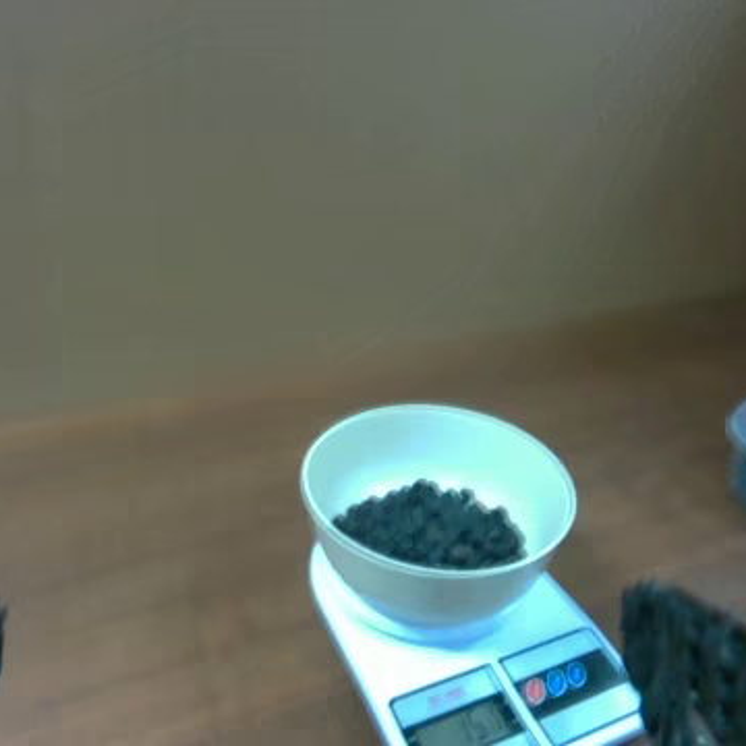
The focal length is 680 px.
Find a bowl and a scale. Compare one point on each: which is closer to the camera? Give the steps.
Bowl: pixel (398, 444), depth: about 48.9 cm
Scale: pixel (508, 680), depth: about 38.3 cm
Depths: 38.3 < 48.9
Closer to the camera: scale
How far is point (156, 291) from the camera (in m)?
0.638
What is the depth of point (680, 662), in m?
0.086
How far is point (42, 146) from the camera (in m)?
0.543
